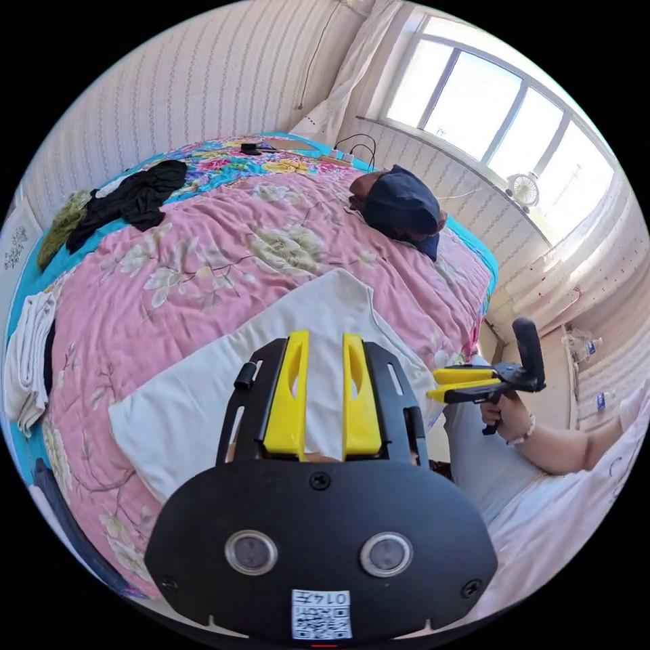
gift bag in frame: N.
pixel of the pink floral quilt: (203, 257)
